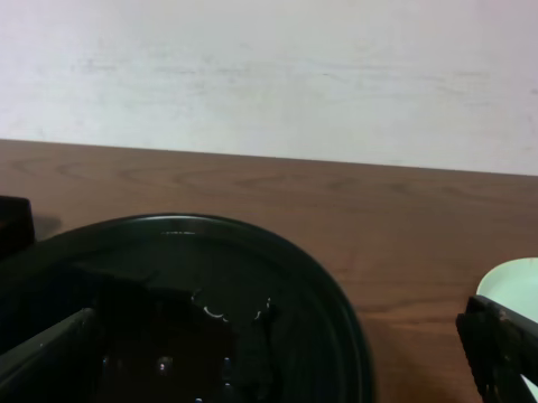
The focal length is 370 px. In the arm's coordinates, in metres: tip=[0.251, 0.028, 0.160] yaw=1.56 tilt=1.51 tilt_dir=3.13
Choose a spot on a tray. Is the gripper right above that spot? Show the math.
Tray: at (287, 269)
Where the gripper would land: below the picture
Gap right in the picture: about 0.015 m
Gap up in the picture: about 0.219 m
Picture right, in the arm's axes = (cos(yaw), sin(yaw)) = (cos(1.56), sin(1.56)) = (0.011, 1.000)
Picture up, in the arm's axes = (-sin(yaw), cos(yaw)) = (-1.000, 0.011)
Move = gap right * picture right + gap up * picture up = 0.015 * (0.011, 1.000) + 0.219 * (-1.000, 0.011) = (-0.219, 0.017) m
Goal = tip + move = (0.251, 0.028) + (-0.219, 0.017) = (0.032, 0.045) m
Distance to move = sqrt((-0.219)^2 + 0.017^2) = 0.220 m
Lined up (within 0.02 m)? 0.220 >= 0.02, so no
